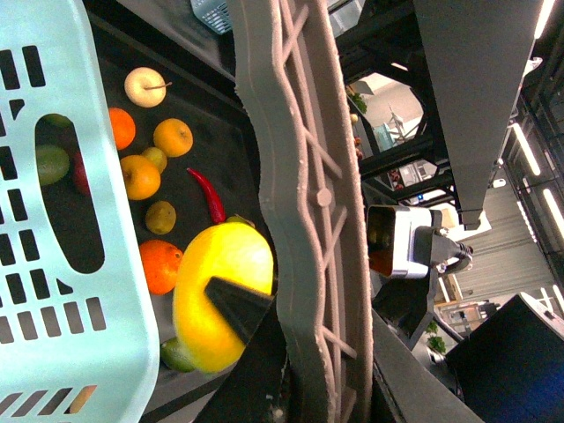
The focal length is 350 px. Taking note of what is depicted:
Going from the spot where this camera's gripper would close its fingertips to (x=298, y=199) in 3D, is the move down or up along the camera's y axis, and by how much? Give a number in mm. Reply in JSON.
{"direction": "up", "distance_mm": 24}

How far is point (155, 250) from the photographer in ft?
1.916

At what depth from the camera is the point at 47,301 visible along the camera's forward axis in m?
0.232

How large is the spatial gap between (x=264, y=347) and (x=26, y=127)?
0.233 metres

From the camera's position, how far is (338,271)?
0.228 ft

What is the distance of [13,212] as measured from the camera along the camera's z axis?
227 mm

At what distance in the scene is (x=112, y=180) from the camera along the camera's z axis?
218 mm

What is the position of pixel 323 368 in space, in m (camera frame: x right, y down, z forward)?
(0.008, 0.027, 0.062)

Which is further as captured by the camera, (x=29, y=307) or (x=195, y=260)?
(x=29, y=307)

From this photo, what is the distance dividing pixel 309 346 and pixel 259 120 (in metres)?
0.044

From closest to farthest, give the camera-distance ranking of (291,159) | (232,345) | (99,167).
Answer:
1. (291,159)
2. (232,345)
3. (99,167)

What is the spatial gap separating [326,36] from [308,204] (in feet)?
0.105

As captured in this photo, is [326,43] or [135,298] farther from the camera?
[135,298]

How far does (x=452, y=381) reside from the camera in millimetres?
192

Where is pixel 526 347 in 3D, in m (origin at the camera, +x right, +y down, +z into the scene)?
(0.125, 0.068, 0.177)

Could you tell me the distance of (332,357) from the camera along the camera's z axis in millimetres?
65

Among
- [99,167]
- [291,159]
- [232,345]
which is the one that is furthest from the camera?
[99,167]

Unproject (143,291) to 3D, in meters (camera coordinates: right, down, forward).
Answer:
(-0.093, 0.051, 0.235)

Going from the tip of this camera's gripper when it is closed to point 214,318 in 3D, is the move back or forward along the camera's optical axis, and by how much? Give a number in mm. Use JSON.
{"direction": "forward", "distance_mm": 72}

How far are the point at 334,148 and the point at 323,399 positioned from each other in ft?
0.154

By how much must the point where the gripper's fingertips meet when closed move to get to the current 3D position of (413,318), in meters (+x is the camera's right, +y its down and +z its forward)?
(0.067, 0.039, 0.100)

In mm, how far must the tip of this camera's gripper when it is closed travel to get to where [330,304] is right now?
36

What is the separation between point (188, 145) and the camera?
0.763 m

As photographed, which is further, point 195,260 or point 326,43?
point 195,260

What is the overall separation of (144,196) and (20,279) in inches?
16.48

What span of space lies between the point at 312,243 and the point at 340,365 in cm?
2.4

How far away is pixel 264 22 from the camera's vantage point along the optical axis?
6.4cm
